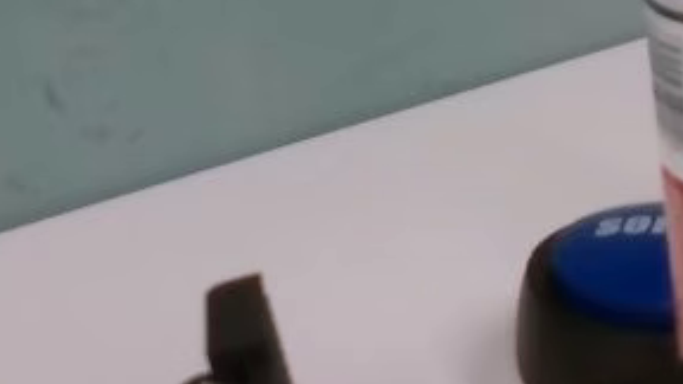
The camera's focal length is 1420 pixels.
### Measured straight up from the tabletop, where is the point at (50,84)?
5.0 centimeters

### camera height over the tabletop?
21.6 centimeters

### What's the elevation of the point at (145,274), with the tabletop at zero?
0.0 centimeters

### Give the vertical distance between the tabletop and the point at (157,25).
6.3 centimeters

